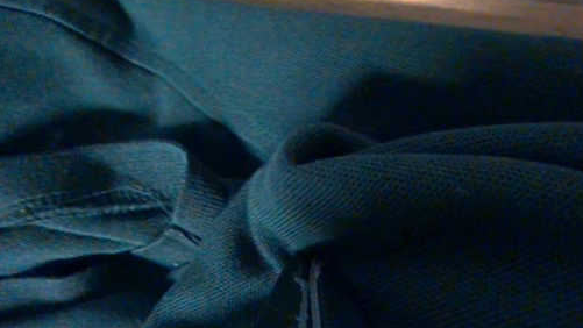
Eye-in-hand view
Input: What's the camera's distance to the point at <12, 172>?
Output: Roughly 0.119 m
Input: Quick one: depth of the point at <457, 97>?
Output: Roughly 0.083 m
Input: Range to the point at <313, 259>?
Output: Roughly 0.079 m
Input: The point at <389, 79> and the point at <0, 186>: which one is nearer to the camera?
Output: The point at <389, 79>
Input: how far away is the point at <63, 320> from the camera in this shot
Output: Roughly 0.076 m
